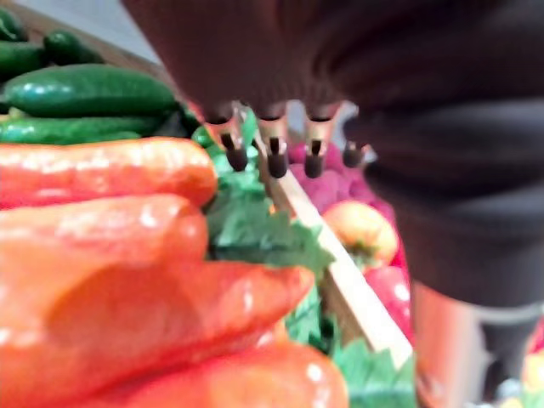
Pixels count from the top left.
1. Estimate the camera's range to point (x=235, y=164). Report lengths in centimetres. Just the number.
15.4
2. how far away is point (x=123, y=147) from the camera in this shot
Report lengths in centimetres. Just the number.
10.6
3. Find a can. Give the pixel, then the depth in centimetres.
no can in this image
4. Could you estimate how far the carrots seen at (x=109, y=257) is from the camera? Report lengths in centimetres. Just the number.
7.0
